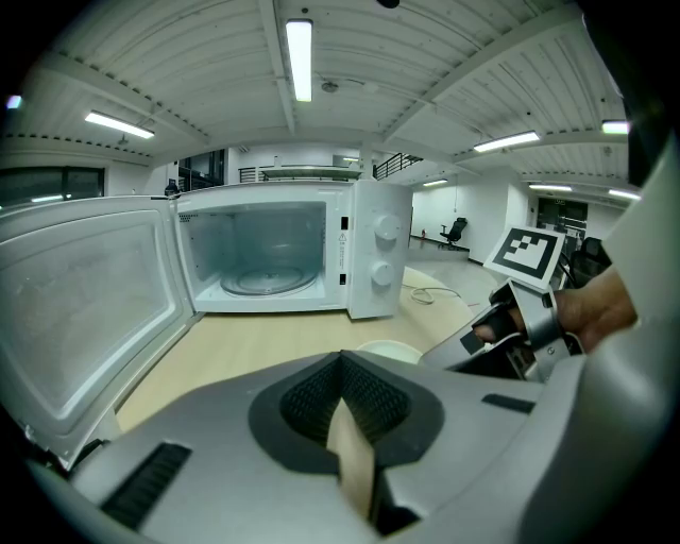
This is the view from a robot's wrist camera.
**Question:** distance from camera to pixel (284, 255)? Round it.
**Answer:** 52 centimetres, roughly.

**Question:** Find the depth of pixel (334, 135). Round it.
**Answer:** It's 270 centimetres away.

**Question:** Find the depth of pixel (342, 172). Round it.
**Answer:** That's 271 centimetres.

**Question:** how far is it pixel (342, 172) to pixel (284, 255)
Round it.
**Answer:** 285 centimetres or so.

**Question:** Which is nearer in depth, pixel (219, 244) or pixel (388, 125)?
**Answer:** Pixel (219, 244) is in front.

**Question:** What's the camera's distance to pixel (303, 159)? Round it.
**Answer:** 493 centimetres.

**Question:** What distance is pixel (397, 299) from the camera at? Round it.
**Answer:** Looks like 30 centimetres.

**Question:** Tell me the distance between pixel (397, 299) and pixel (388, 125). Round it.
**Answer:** Somewhere around 375 centimetres.

